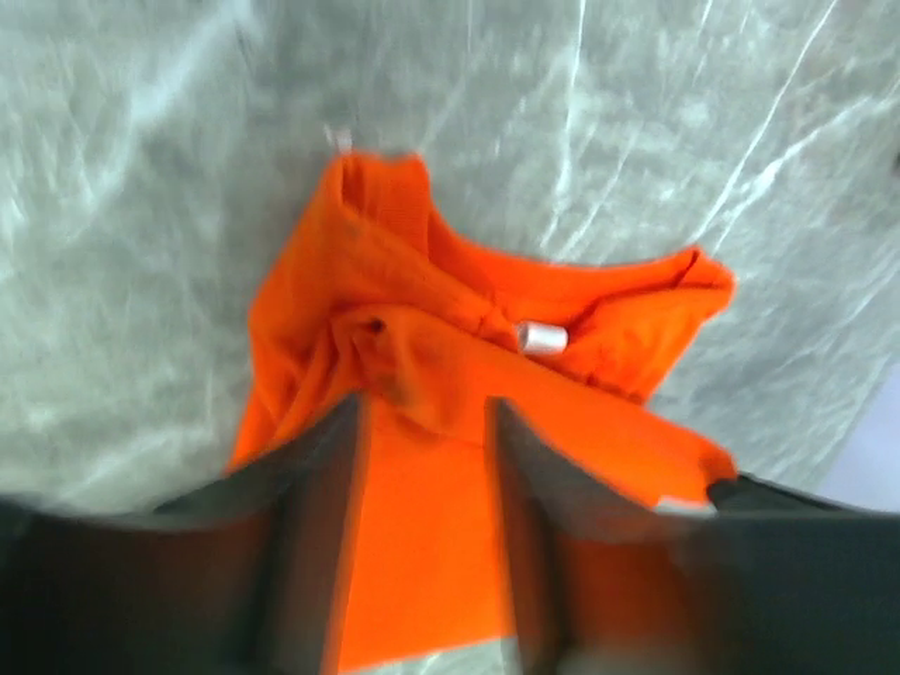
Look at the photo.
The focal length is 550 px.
How many m is the white tag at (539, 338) from the camera along each axis? The axes are x right, y down, z forward; give signed x, y, z.
(0.037, -0.001, 0.226)
